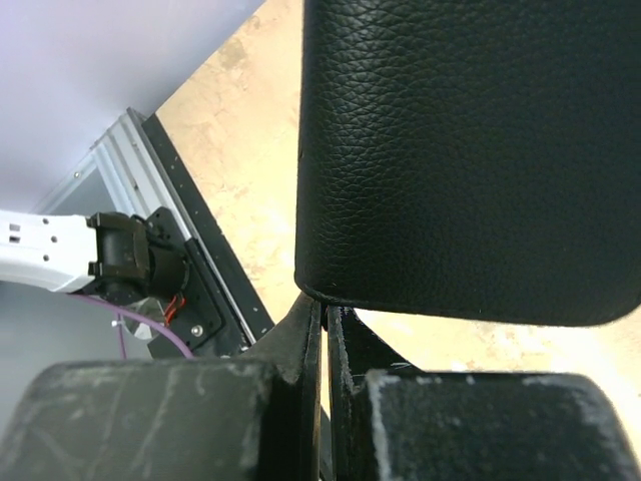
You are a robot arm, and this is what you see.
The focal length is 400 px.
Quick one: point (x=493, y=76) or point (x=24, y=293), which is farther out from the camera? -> Point (x=24, y=293).
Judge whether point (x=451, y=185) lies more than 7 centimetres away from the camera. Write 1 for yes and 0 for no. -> 1
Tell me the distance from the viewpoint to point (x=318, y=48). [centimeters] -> Around 9.3 centimetres.
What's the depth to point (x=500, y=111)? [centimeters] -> Around 9.2 centimetres.
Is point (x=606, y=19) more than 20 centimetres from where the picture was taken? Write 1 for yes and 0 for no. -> 0
